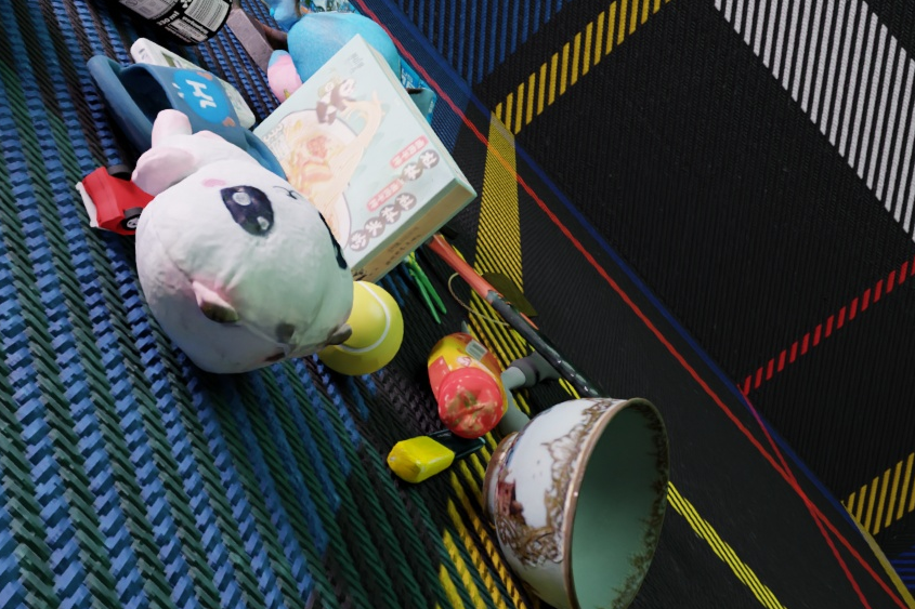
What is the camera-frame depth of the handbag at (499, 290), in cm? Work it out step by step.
Edges: (449, 292), (529, 300)
True size across the view ≈ 9.4 cm
Size in pixels = √((529 − 449)² + (300 − 292)²) = 80 px
Focal length ≈ 990 px
Depth = focal length × true size / size in pixels = 990 × 9.4 / 80 = 116.3 cm
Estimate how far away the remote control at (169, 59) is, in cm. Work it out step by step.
Edges: (132, 44), (255, 118)
True size across the view ≈ 12.2 cm
Size in pixels = √((255 − 132)² + (118 − 44)²) = 144 px
Depth = focal length × true size / size in pixels = 990 × 12.2 / 144 = 83.9 cm
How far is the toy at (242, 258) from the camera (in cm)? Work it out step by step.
Edges: (209, 130), (209, 372)
True size across the view ≈ 13.8 cm
Size in pixels = 372 − 130 = 242 px
Depth = focal length × true size / size in pixels = 990 × 13.8 / 242 = 56.5 cm
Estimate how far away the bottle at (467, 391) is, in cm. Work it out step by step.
Edges: (465, 332), (465, 438)
True size across the view ≈ 8.5 cm
Size in pixels = 438 − 332 = 106 px
Depth = focal length × true size / size in pixels = 990 × 8.5 / 106 = 79.4 cm
